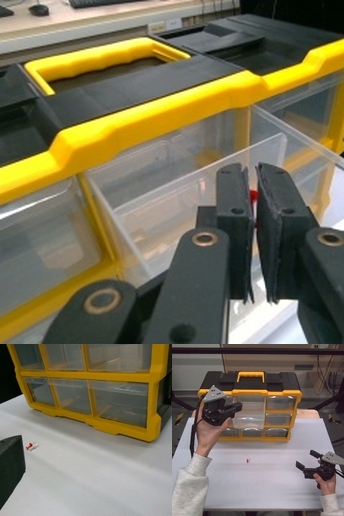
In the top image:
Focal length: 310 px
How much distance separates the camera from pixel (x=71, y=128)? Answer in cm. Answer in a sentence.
Pixel (x=71, y=128) is at a depth of 16.8 cm.
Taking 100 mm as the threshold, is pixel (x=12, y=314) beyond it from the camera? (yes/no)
Yes.
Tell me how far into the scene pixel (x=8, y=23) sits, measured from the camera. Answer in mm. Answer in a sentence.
The camera sees pixel (x=8, y=23) at a depth of 1266 mm.
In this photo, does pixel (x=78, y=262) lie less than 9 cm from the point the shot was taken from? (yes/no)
No.
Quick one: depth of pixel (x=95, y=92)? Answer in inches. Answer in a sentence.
The z-distance from the camera to pixel (x=95, y=92) is 8.0 in.
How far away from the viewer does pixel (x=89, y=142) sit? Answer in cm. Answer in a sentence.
Pixel (x=89, y=142) appears at a camera distance of 16.1 cm.
